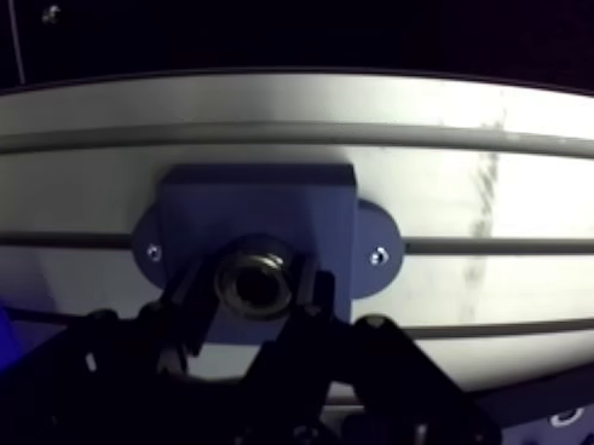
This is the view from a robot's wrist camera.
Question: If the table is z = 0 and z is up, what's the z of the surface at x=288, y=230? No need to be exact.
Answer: Approx. 2 centimetres

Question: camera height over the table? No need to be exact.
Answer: Approx. 18 centimetres

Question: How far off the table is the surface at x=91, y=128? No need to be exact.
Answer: Approx. 0 centimetres

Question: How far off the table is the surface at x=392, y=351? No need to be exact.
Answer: Approx. 9 centimetres

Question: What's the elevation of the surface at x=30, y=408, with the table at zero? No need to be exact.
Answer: Approx. 12 centimetres

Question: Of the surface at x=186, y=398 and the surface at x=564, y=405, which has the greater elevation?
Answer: The surface at x=186, y=398

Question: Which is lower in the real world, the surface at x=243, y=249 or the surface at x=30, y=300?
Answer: The surface at x=30, y=300

